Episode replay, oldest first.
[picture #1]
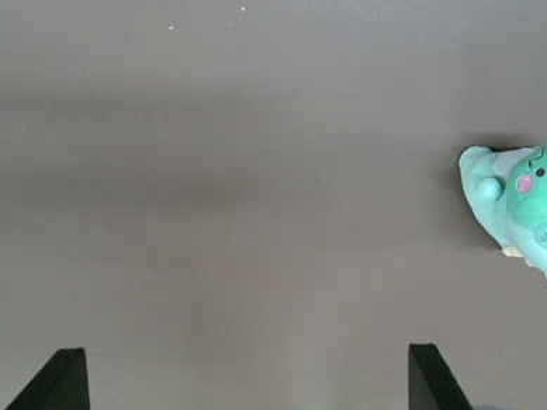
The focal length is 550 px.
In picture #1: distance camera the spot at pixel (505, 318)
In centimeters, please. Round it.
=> 68
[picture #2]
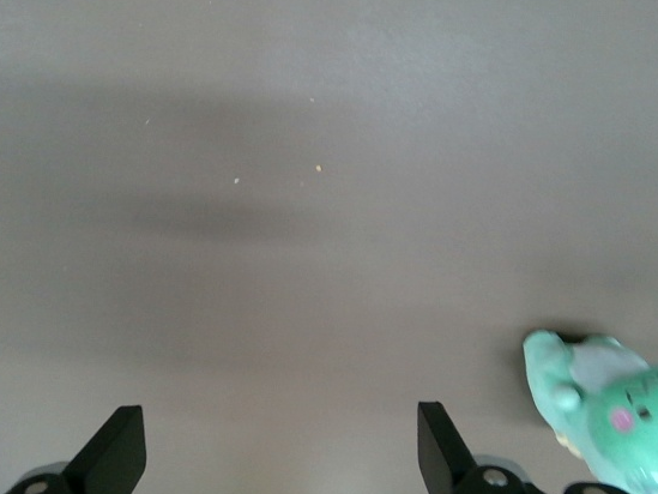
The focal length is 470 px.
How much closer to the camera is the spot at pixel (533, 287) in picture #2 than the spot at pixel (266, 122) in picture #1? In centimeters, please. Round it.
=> 12
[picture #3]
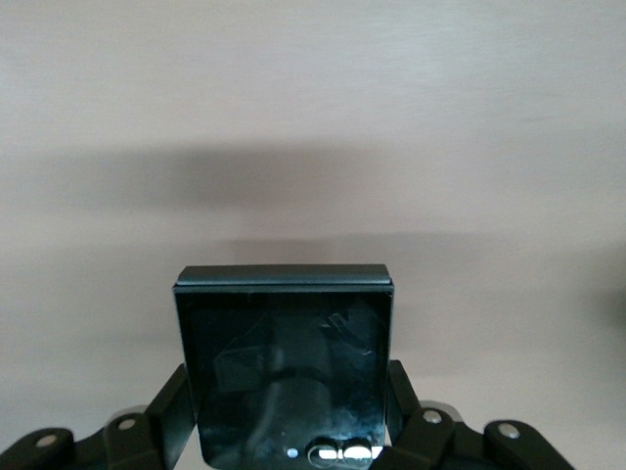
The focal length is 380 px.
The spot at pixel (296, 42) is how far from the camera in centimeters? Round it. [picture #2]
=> 41
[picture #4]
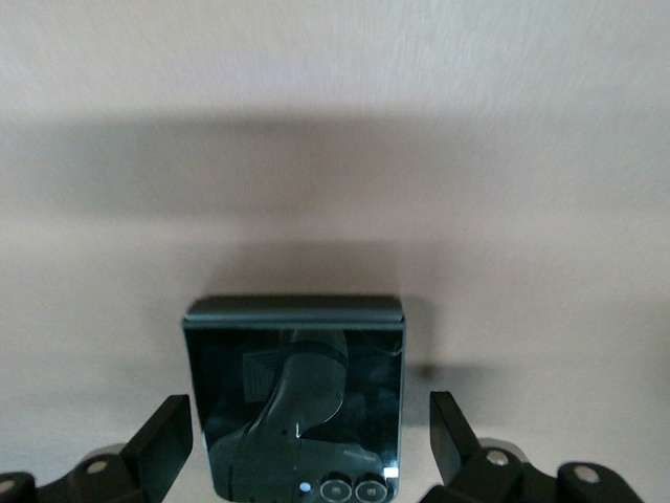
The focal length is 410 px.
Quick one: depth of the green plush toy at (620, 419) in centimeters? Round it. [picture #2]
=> 37
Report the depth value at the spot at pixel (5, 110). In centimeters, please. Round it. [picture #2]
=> 42
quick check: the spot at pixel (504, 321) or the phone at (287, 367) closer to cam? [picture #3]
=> phone at (287, 367)
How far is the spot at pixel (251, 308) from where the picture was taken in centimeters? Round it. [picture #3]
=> 12
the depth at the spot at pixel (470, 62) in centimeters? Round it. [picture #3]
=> 16
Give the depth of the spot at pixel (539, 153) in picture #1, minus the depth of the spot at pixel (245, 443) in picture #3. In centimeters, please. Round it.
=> 34
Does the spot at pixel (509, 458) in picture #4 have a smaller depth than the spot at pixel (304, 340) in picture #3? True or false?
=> True
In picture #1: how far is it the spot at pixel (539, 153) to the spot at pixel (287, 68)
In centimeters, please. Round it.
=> 27
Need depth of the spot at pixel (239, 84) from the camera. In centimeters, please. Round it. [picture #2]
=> 42
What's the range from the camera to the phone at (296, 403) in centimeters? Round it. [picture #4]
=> 13
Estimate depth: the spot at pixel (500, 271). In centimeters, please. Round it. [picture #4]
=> 13
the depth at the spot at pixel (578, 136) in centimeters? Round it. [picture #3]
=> 17
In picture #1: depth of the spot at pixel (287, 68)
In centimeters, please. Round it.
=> 58
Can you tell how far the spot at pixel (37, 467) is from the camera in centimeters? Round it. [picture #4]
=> 17
